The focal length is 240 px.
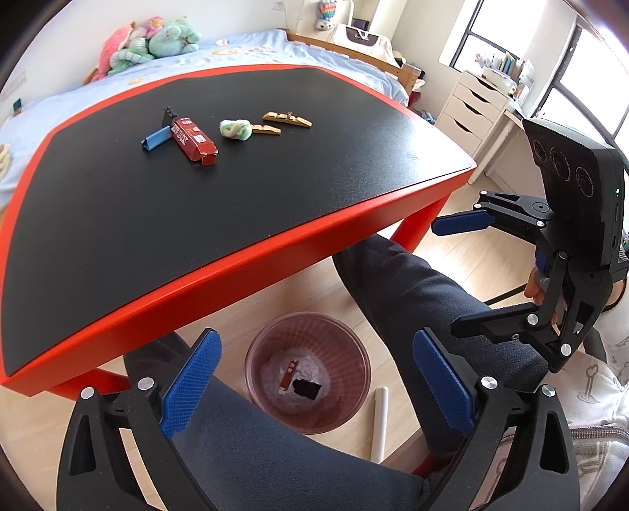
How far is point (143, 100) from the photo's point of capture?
251 millimetres

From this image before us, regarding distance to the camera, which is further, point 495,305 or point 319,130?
point 495,305

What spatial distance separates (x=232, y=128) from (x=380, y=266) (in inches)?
11.98

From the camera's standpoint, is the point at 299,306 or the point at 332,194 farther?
the point at 299,306

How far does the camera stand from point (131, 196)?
0.149 m

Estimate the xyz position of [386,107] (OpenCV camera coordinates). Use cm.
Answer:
(13.1, -30.0, 37.6)

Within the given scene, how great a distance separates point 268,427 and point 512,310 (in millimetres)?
216

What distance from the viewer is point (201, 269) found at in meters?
0.133

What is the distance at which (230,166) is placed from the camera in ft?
0.615

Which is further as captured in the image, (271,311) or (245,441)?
(271,311)

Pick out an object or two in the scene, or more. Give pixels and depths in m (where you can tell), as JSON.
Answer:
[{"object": "bin", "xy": [271, 346]}, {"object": "desk", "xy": [220, 220], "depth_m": 0.154}, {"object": "red wrapper", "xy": [290, 371], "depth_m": 0.521}, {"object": "black scrap", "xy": [306, 388], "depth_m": 0.503}]

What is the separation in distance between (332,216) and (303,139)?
11.6cm

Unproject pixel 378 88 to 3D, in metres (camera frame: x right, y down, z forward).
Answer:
(0.230, -0.667, 0.711)

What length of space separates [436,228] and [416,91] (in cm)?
213.8

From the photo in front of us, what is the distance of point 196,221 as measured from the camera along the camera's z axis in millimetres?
150

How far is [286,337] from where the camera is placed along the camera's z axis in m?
0.482

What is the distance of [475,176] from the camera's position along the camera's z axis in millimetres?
1255

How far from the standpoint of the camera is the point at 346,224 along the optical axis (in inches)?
7.29
